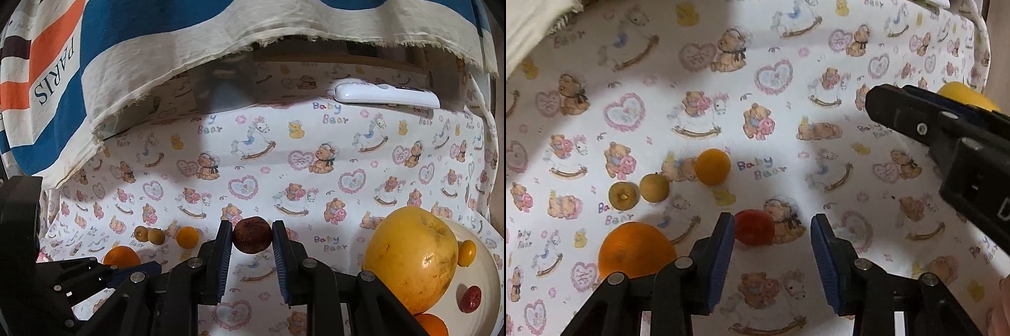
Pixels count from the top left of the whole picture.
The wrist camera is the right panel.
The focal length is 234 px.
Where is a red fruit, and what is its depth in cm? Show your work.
Pixel: (755, 227)
Opposite edges: (754, 209), (754, 246)
Size in the image = 246 - 209 = 37 px
True size: about 2.3 cm
Distance from the camera = focal length * true size / size in the image = 234 * 2.3 / 37 = 14.5 cm
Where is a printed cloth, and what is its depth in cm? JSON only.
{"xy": [772, 76], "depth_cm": 19.4}
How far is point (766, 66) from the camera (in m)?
0.19
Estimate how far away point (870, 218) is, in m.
0.15
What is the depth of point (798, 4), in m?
0.15
